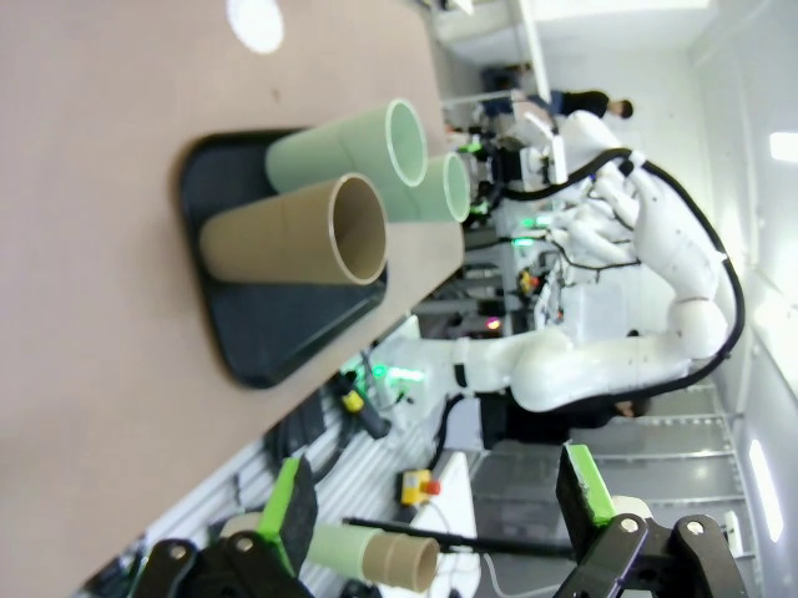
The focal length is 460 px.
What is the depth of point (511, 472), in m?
4.052
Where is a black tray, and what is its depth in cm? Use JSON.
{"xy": [272, 327], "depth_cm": 48.0}
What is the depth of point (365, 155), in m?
0.406
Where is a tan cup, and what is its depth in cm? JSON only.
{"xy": [319, 233], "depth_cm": 31.3}
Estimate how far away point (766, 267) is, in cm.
314.1
